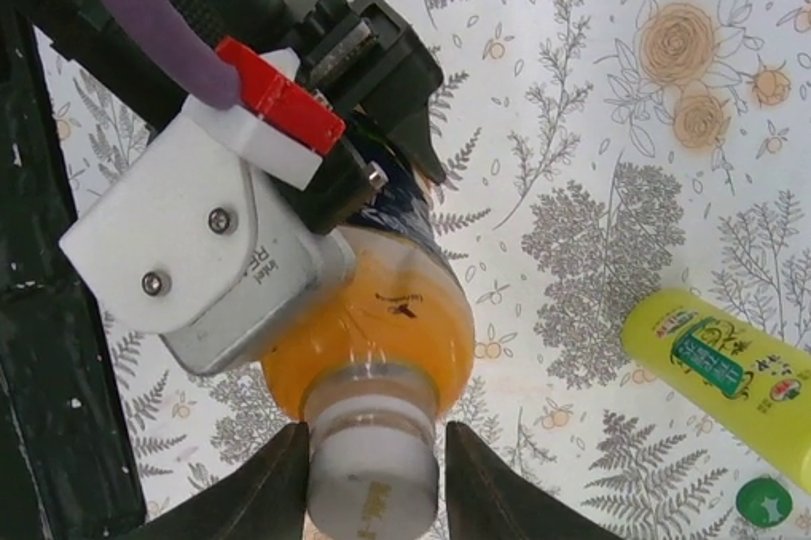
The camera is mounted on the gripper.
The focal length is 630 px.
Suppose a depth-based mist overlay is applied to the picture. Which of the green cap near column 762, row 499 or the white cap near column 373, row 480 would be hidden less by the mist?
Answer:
the white cap
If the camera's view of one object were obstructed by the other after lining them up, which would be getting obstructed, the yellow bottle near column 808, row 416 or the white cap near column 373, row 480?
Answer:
the yellow bottle
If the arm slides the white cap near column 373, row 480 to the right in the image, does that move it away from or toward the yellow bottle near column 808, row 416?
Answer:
toward
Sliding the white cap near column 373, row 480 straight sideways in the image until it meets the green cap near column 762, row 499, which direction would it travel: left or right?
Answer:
right
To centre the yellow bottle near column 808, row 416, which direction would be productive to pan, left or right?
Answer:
right
